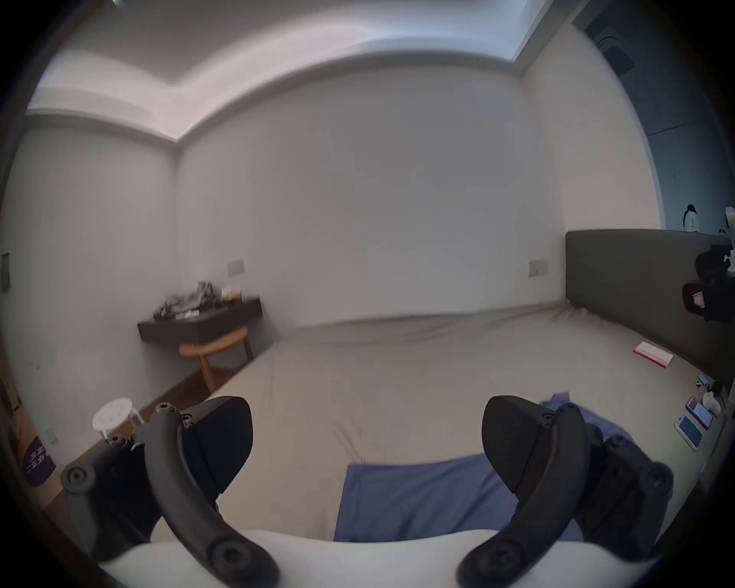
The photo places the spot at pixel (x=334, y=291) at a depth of 4.6 feet.
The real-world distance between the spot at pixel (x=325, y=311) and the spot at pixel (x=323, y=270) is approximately 0.9 feet.
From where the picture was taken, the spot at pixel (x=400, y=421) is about 1.7 feet away.
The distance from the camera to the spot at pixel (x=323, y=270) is 4.6 feet.
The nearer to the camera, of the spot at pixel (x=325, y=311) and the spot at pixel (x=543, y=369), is the spot at pixel (x=543, y=369).
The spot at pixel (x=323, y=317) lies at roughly 4.8 feet from the camera.
